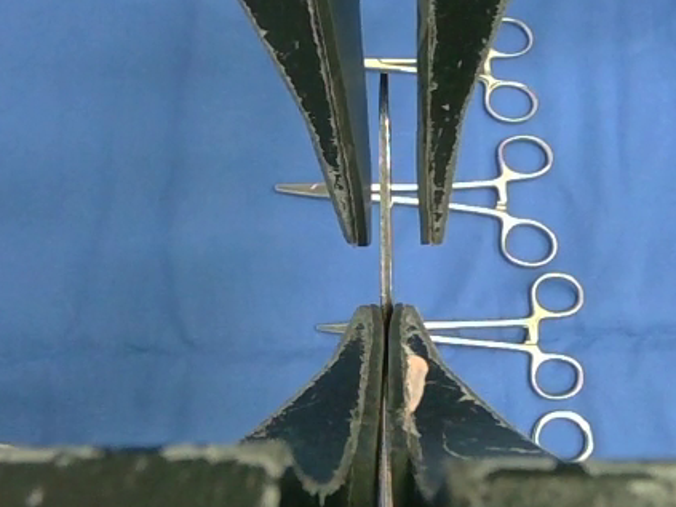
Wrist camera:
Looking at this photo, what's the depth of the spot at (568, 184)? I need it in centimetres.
34.6 cm.
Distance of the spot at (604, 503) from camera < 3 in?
Yes.
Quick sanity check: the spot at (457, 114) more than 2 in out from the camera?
Yes.
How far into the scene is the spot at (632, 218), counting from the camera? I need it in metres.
0.342 m.
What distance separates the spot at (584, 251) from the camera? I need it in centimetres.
33.7 cm.
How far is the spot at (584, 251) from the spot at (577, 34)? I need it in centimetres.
12.5 cm.
